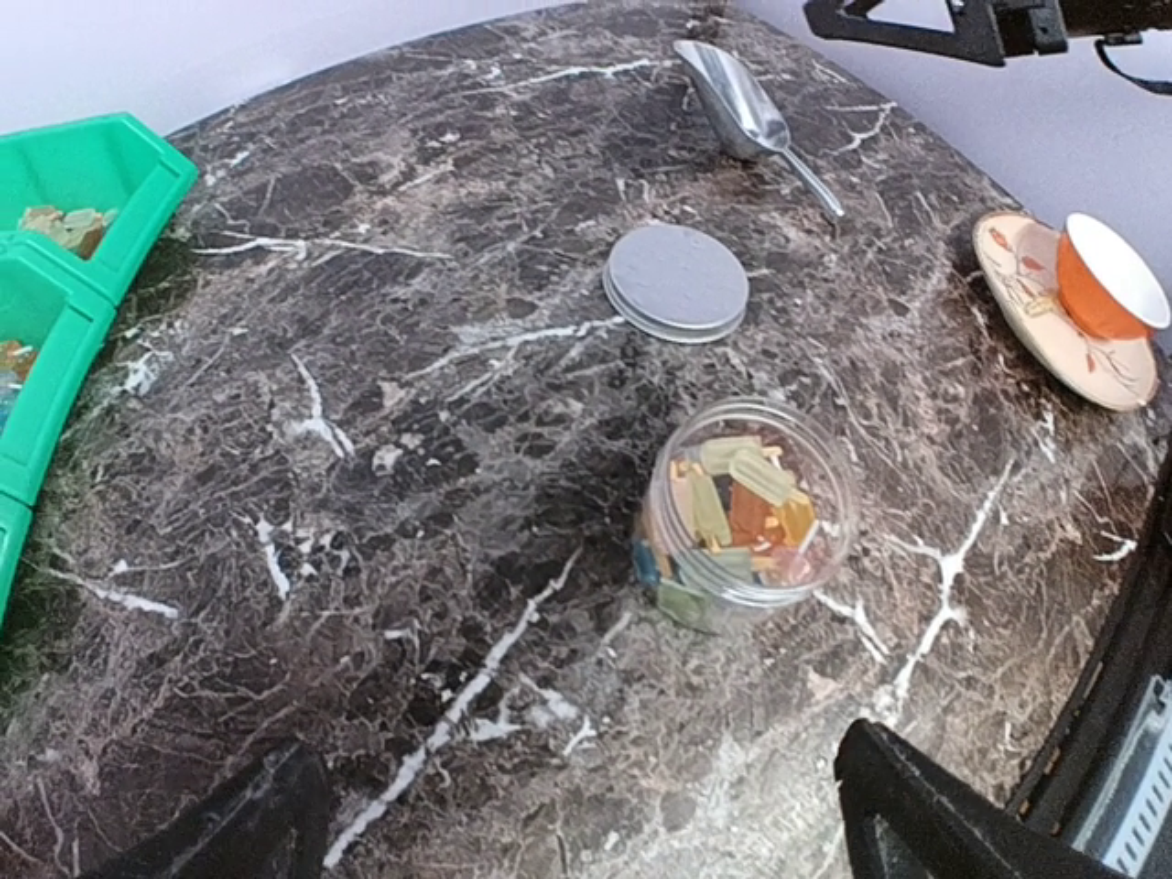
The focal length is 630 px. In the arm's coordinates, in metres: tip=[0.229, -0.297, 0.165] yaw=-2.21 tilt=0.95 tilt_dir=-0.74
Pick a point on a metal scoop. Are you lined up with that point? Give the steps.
Metal scoop: at (751, 127)
Going straight down, the gripper lands at: (533, 776)
Gap right in the image ~ 0.144 m
Gap up in the image ~ 0.391 m
Image right, in the arm's axes = (cos(yaw), sin(yaw)) = (cos(-2.21), sin(-2.21)) = (-0.597, -0.803)
Image up, in the arm's axes = (-sin(yaw), cos(yaw)) = (0.803, -0.597)
Move = gap right * image right + gap up * image up = 0.144 * (-0.597, -0.803) + 0.391 * (0.803, -0.597) = (0.228, -0.349) m
New position = tip + move = (0.229, -0.297) + (0.228, -0.349) = (0.457, -0.646) m
Distance to move = sqrt(0.228**2 + (-0.349)**2) = 0.417 m
Lined up (within 0.02 m)? 0.417 >= 0.02, so no
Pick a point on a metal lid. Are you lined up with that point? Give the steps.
Metal lid: at (672, 279)
Going straight down, the gripper lands at: (533, 776)
Gap right in the image ~ 0.074 m
Gap up in the image ~ 0.251 m
Image right, in the arm's axes = (cos(yaw), sin(yaw)) = (cos(-2.21), sin(-2.21)) = (-0.597, -0.803)
Image up, in the arm's axes = (-sin(yaw), cos(yaw)) = (0.803, -0.597)
Move = gap right * image right + gap up * image up = 0.074 * (-0.597, -0.803) + 0.251 * (0.803, -0.597) = (0.157, -0.209) m
New position = tip + move = (0.229, -0.297) + (0.157, -0.209) = (0.386, -0.506) m
Distance to move = sqrt(0.157**2 + (-0.209)**2) = 0.261 m
Lined up (within 0.02 m)? 0.261 >= 0.02, so no
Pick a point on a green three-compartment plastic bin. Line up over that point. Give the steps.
Green three-compartment plastic bin: at (107, 163)
Going straight down, the gripper lands at: (533, 776)
Gap right in the image ~ -0.298 m
Gap up in the image ~ 0.320 m
Image right, in the arm's axes = (cos(yaw), sin(yaw)) = (cos(-2.21), sin(-2.21)) = (-0.597, -0.803)
Image up, in the arm's axes = (-sin(yaw), cos(yaw)) = (0.803, -0.597)
Move = gap right * image right + gap up * image up = -0.298 * (-0.597, -0.803) + 0.320 * (0.803, -0.597) = (0.435, 0.048) m
New position = tip + move = (0.229, -0.297) + (0.435, 0.048) = (0.664, -0.249) m
Distance to move = sqrt(0.435**2 + 0.048**2) = 0.438 m
Already lined up (within 0.02 m)? 0.438 >= 0.02, so no
